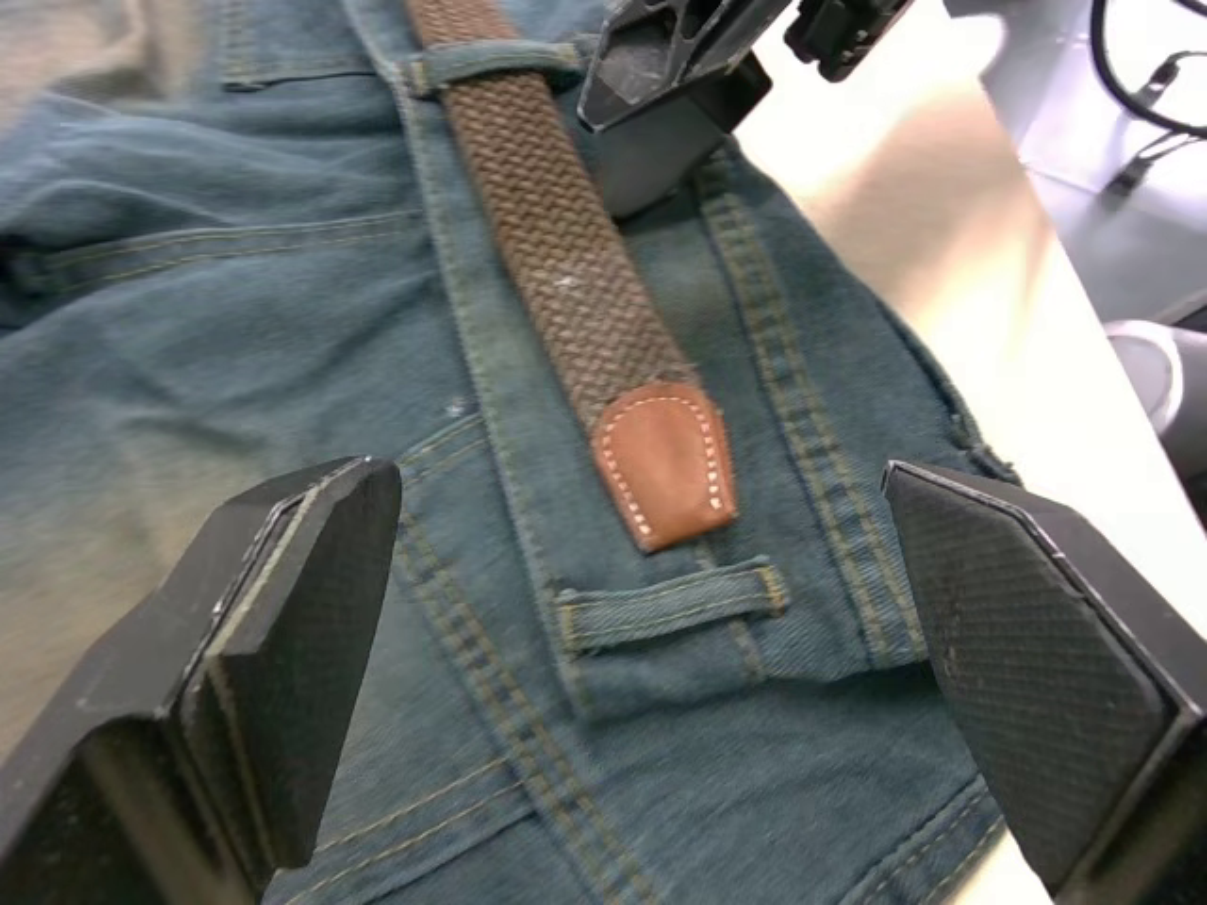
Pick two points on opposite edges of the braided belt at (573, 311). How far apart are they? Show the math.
True size ≈ 2.9 cm
Edges: (537, 329), (639, 279)
Size in pixels = √((639 - 537)² + (329 - 279)²) = 114 px
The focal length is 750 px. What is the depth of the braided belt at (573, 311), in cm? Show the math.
Depth = focal length × true size / size in pixels = 750 × 2.9 / 114 = 19.1 cm
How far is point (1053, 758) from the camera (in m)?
0.069
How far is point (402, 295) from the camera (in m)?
0.196
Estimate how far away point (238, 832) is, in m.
0.063
